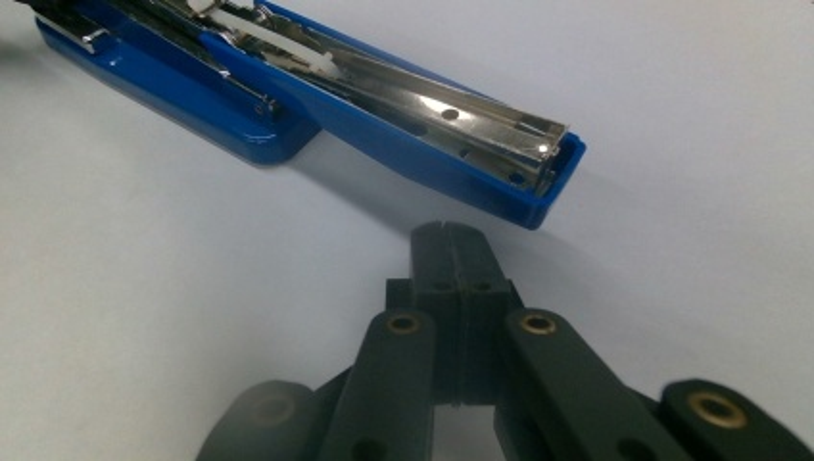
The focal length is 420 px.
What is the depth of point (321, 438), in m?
0.051
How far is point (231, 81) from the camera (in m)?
0.134
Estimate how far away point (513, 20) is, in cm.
18.1
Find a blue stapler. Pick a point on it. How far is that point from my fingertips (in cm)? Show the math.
Where the fingertips would meet: at (439, 254), depth ≈ 11.2 cm
Blue stapler: at (258, 77), depth ≈ 12.4 cm
Forward = object depth − fingertip depth = 12.4 − 11.2 = 1.2 cm
Right of the fingertips ≈ -5.3 cm
Down from the fingertips ≈ -5.2 cm
Straight-line distance = √(forward² + right² + down²) = √(1.2² + (-5.3)² + (-5.2)²) = 7.5 cm
